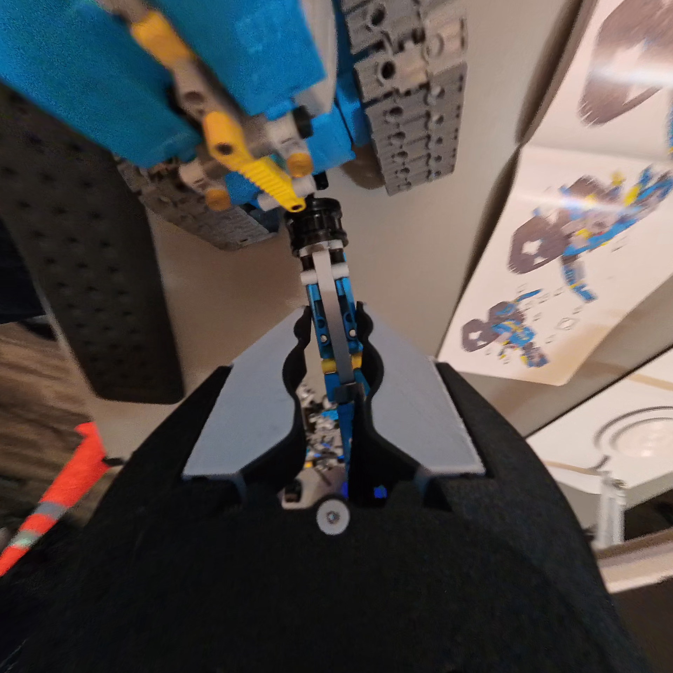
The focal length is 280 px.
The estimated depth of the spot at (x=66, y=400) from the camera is 160.1 cm.
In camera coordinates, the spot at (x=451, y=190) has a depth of 19.3 cm.
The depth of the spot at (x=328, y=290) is 13.4 cm.
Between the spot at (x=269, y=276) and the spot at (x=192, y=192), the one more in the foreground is the spot at (x=192, y=192).
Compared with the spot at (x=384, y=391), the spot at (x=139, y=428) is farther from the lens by 32.6 cm.
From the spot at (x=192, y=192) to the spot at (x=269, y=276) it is 13.3 cm.
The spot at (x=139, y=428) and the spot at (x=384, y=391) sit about 45.8 cm from each other.
